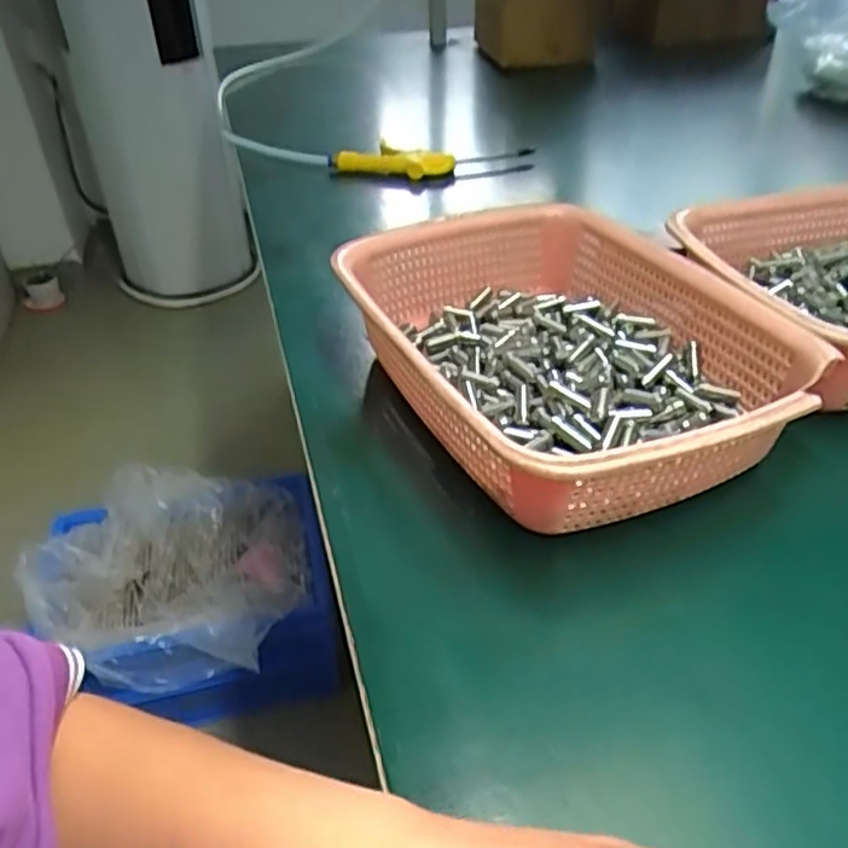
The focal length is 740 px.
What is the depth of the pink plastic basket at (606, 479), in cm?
47.7
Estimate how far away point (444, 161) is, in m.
0.848
